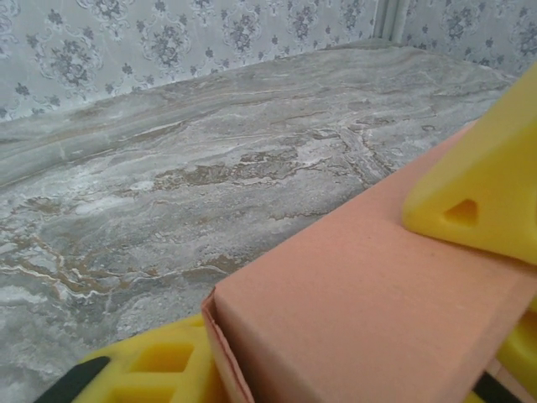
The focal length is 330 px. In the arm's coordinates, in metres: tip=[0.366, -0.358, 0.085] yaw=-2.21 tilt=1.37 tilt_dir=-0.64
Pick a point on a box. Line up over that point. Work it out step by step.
Box: at (315, 340)
Going straight down, the gripper lands: below the image
Offset right in the image ≈ 0.005 m
Offset up in the image ≈ -0.026 m, ignoring height (the point only appears above the landing spot because of the viewpoint)
Image right, in the arm's axes = (cos(yaw), sin(yaw)) = (cos(-2.21), sin(-2.21)) = (-0.597, -0.803)
Image up, in the arm's axes = (-sin(yaw), cos(yaw)) = (0.803, -0.597)
Move = offset right · image right + offset up · image up = 0.005 · (-0.597, -0.803) + (-0.026) · (0.803, -0.597) = (-0.024, 0.012) m
Goal = tip + move = (0.366, -0.358) + (-0.024, 0.012) = (0.342, -0.346) m
Length of the move = √((-0.024)² + 0.012²) = 0.027 m
Lined up already (within 0.02 m)? 0.027 ≥ 0.02, so no
